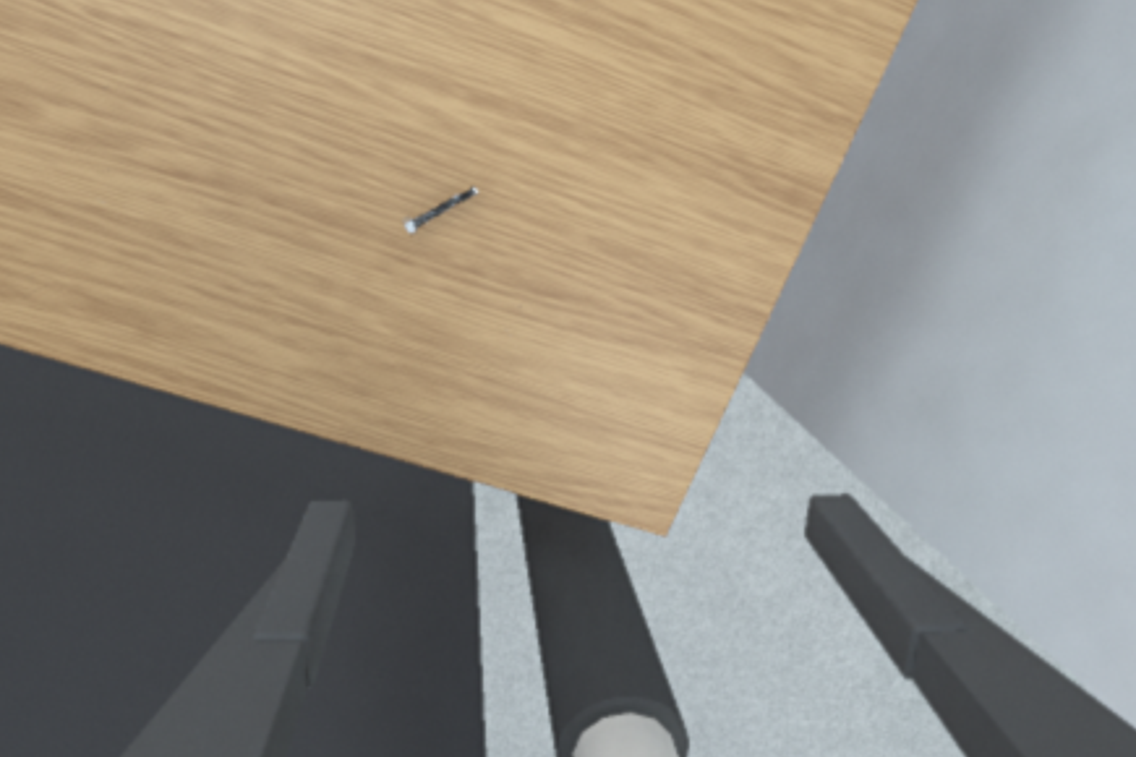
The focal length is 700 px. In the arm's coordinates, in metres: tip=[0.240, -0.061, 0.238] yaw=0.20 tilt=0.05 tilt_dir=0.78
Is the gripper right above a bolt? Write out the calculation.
Bolt: at (437, 210)
Spot straight below the gripper: (492, 228)
Offset right in the image ≈ -0.029 m
Offset up in the image ≈ 0.012 m
Image right, in the arm's axes = (cos(yaw), sin(yaw)) = (cos(0.20), sin(0.20)) = (0.980, 0.199)
Image up, in the arm's axes = (-sin(yaw), cos(yaw)) = (-0.199, 0.980)
Move = offset right * image right + offset up * image up = -0.029 * (0.980, 0.199) + 0.012 * (-0.199, 0.980) = (-0.031, 0.006) m
New position = tip + move = (0.240, -0.061) + (-0.031, 0.006) = (0.209, -0.055) m
Distance to move = sqrt((-0.031)^2 + 0.006^2) = 0.032 m
Lined up (within 0.02 m)? 0.032 >= 0.02, so no
